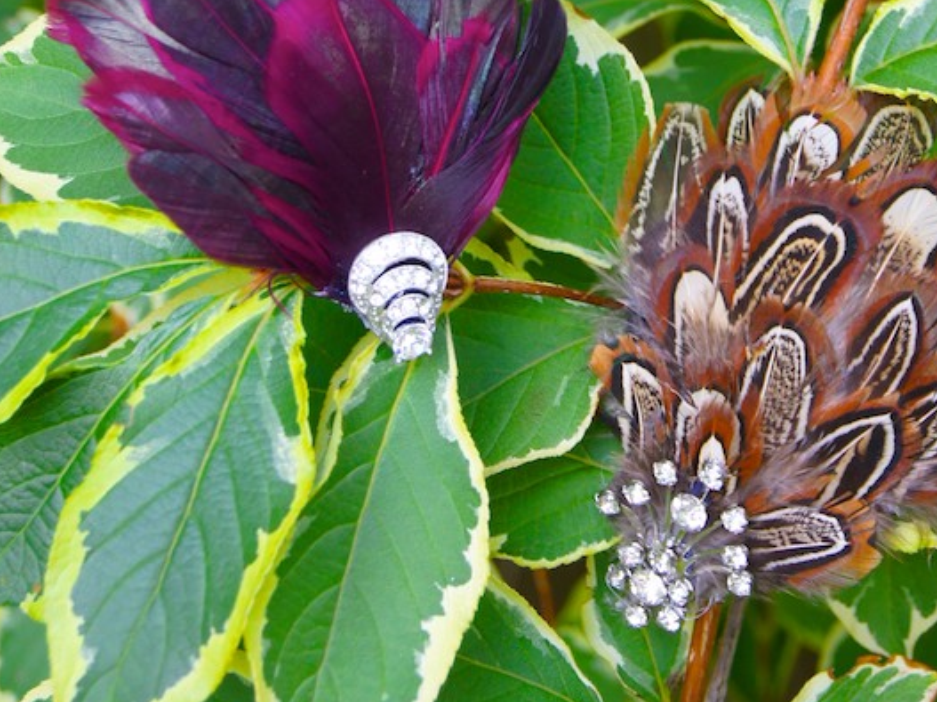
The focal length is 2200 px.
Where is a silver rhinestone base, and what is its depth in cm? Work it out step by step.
Location: (399, 290)
Edge pixels: (393, 231), (406, 363)
Apparent size = √((406 − 393)² + (363 − 231)²) = 133 px
True size ≈ 2.1 cm
Distance from the camera = focal length × true size ÷ apparent size = 2200 × 2.1 ÷ 133 = 34.7 cm
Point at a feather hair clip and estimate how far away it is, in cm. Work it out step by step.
Location: (813, 349)
Edge pixels: (676, 626), (921, 114)
Apparent size = √((921 − 676)² + (626 − 114)²) = 568 px
True size ≈ 9.7 cm
Distance from the camera = focal length × true size ÷ apparent size = 2200 × 9.7 ÷ 568 = 37.6 cm
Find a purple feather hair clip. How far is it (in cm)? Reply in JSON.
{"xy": [317, 57], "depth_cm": 34.3}
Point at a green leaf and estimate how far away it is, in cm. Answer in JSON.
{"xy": [370, 585], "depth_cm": 35.3}
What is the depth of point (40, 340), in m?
0.372
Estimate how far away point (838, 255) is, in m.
0.365
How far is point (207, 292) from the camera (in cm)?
38.1
